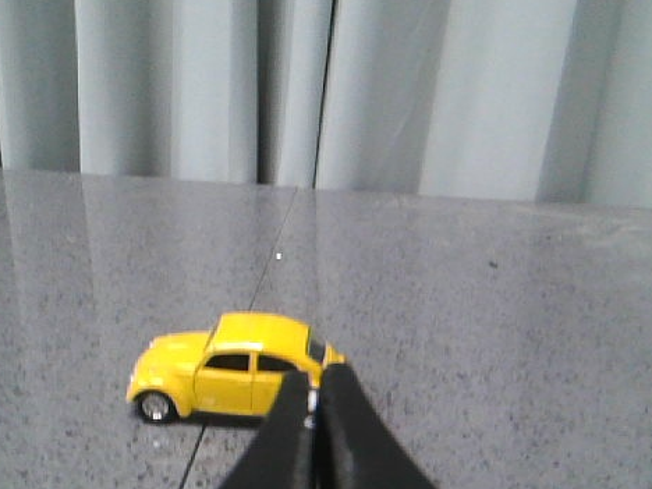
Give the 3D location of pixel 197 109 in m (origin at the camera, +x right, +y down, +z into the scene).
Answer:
(-0.131, -0.137, 0.692)

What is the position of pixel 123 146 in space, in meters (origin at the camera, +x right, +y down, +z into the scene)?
(-0.214, -0.103, 0.720)

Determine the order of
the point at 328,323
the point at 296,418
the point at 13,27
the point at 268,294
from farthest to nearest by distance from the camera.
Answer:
1. the point at 13,27
2. the point at 268,294
3. the point at 328,323
4. the point at 296,418

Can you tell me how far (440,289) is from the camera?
1.543 feet

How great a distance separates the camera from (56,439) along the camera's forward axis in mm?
293

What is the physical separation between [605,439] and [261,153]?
48.2 centimetres

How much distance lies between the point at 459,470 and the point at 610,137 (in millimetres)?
499

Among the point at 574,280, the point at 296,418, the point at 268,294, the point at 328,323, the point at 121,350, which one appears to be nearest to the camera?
the point at 296,418

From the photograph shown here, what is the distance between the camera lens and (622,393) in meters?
0.35

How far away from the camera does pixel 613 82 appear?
0.67 metres

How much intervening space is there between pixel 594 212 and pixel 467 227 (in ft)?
0.50

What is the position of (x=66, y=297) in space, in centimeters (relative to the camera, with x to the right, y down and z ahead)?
(-16.1, 3.3, 42.4)

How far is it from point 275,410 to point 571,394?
0.29 m

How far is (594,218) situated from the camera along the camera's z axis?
2.140 ft

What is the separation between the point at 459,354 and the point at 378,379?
0.184ft

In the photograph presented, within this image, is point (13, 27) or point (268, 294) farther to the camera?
point (13, 27)

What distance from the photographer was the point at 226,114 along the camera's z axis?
689 millimetres

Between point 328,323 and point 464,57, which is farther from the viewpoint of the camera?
point 464,57

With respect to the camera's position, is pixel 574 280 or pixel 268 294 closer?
pixel 268 294

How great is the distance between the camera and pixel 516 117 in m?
0.67

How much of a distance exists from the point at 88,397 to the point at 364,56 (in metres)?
0.44

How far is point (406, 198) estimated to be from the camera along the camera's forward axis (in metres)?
0.68

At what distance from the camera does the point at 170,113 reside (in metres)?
0.70
